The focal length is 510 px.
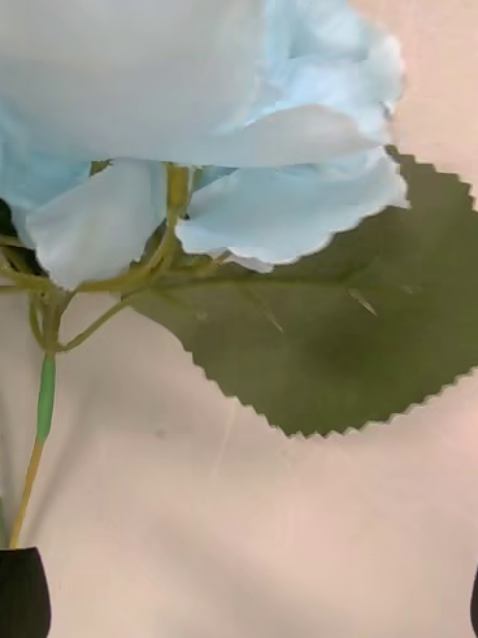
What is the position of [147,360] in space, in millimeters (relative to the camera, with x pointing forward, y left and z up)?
(166, 29, -13)

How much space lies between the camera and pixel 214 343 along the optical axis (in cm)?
16.0

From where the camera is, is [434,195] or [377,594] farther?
[377,594]

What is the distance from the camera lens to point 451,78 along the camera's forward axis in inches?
5.09

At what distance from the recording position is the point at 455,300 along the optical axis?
0.142m

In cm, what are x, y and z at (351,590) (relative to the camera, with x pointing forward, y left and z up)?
(17.5, -3.9, -9.4)

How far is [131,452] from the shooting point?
0.176m

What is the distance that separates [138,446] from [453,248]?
11.8 cm

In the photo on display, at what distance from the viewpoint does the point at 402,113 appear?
13.4 cm

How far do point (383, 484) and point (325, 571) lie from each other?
40mm

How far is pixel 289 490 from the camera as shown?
16.9cm

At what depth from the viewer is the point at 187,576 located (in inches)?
7.32

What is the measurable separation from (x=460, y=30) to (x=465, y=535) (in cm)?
14.8

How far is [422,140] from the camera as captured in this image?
134mm

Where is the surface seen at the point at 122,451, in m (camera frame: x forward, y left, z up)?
(0.176, 0.040, -0.046)

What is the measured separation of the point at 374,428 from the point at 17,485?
130 millimetres

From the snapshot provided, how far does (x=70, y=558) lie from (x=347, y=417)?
0.119 meters

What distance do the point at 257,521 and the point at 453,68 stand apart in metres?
0.150

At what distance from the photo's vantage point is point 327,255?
0.483 ft

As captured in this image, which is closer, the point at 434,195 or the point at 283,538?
the point at 434,195
